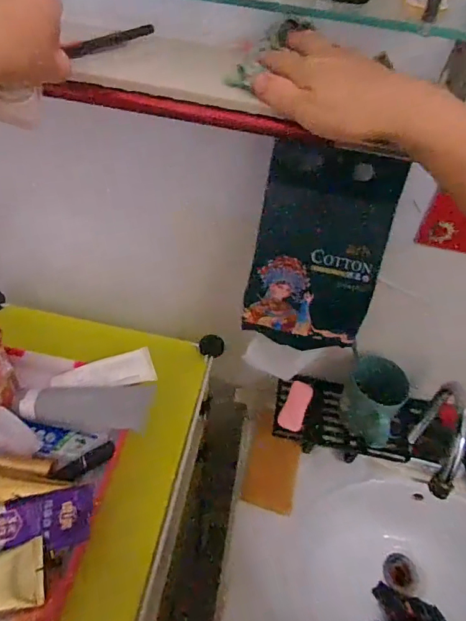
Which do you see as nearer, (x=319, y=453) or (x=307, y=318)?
(x=307, y=318)

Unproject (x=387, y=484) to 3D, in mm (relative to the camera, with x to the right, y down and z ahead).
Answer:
(254, 275, 766)

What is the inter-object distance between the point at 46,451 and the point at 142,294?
0.276 m

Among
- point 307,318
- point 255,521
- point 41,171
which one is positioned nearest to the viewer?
point 307,318

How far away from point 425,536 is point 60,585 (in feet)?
1.845

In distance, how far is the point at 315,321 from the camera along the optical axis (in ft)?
1.659

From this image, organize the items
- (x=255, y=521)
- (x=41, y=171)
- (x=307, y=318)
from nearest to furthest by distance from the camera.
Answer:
(x=307, y=318) < (x=41, y=171) < (x=255, y=521)

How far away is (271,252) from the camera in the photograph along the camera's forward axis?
18.51 inches

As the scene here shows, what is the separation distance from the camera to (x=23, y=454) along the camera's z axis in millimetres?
511

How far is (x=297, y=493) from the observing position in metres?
0.734

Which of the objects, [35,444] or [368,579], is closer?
[35,444]

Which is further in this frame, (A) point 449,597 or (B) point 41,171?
(A) point 449,597

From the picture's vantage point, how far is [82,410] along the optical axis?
551mm

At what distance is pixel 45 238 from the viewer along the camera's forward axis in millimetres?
658

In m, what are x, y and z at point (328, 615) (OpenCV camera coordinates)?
(0.134, 0.418, 0.684)

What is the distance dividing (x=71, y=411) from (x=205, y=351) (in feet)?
0.639

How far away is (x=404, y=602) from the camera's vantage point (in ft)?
2.374

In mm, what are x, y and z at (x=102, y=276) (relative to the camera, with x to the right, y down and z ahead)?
(-213, -62, 697)

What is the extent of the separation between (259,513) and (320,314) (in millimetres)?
382

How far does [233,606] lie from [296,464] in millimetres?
203

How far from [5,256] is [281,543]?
1.977ft

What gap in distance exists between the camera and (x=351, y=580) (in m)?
0.719

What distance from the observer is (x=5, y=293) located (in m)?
0.666
